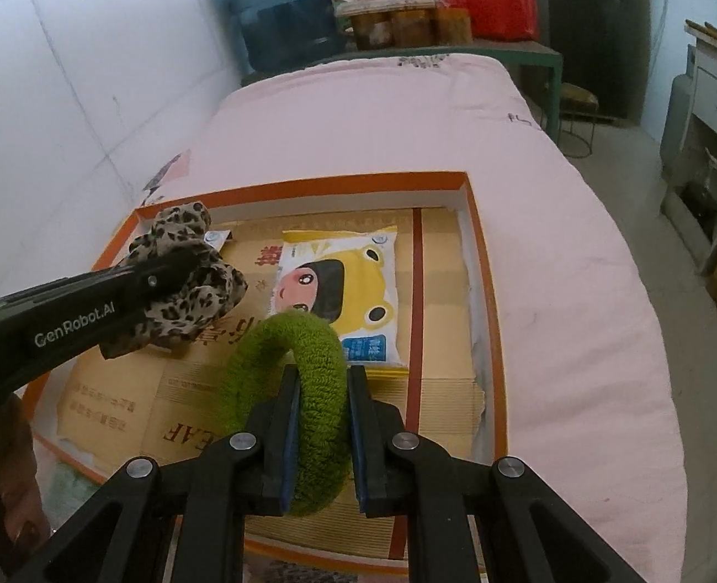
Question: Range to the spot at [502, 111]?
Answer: About 13.9 inches from the camera.

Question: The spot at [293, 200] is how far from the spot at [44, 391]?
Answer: 9.9 inches

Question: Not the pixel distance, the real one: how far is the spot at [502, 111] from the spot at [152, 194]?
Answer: Estimated: 17.9 inches.

